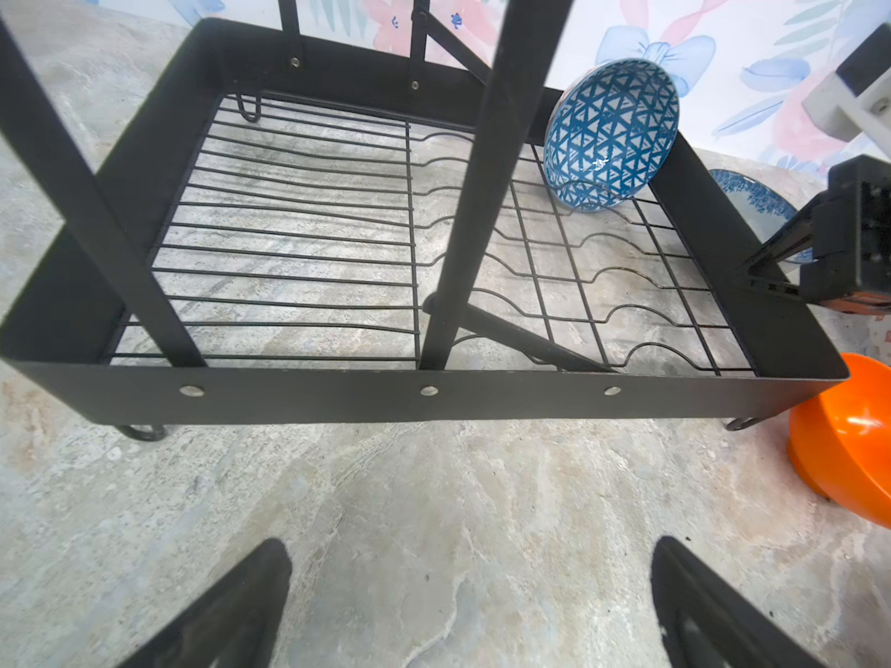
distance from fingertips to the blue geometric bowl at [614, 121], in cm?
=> 36.4 centimeters
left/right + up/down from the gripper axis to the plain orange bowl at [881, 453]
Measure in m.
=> right 0.295 meters / down 0.096 meters
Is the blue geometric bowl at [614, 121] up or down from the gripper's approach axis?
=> up
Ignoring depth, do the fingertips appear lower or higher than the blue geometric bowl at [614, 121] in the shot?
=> lower
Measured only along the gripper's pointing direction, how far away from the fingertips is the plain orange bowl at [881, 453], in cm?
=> 14.0 centimeters
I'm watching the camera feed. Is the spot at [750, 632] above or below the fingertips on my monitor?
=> below
